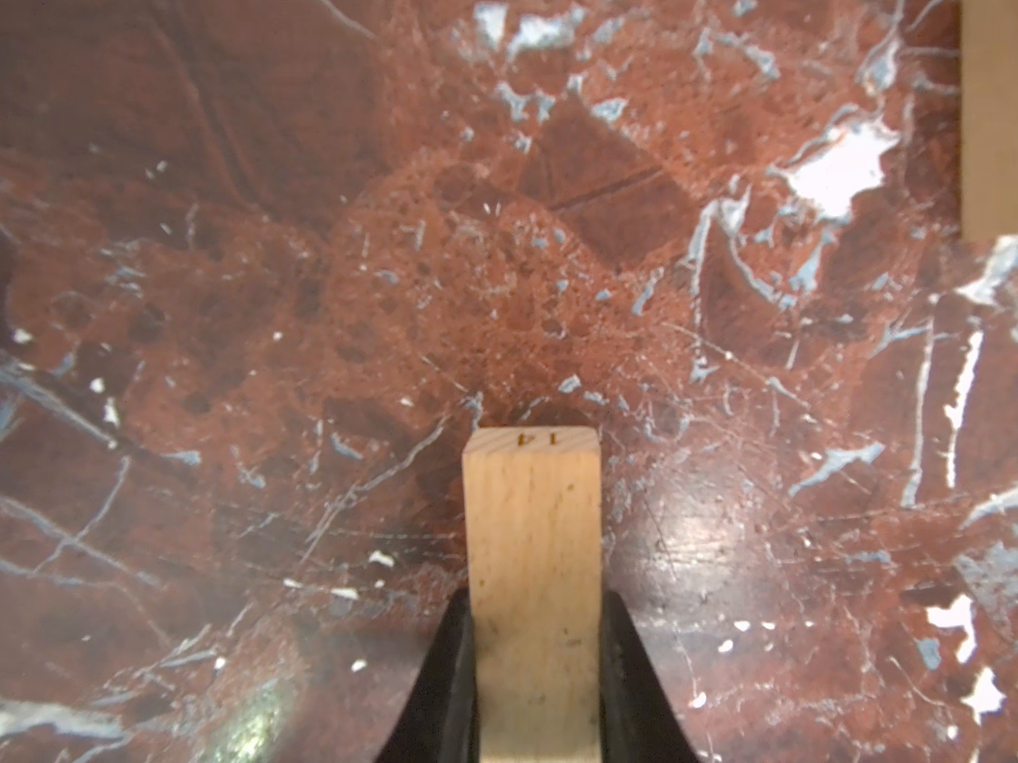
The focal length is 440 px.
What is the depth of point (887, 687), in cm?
10.7
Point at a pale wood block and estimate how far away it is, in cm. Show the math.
Location: (529, 470)
Edge pixels: (471, 595), (601, 594)
Size in pixels = √((601 - 471)² + (595 - 594)²) = 130 px
Physical size ≈ 2.4 cm
Distance from the camera = focal length × physical size / size in pixels = 440 × 2.4 / 130 = 8.1 cm
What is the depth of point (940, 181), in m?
0.09
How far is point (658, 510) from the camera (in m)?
0.10
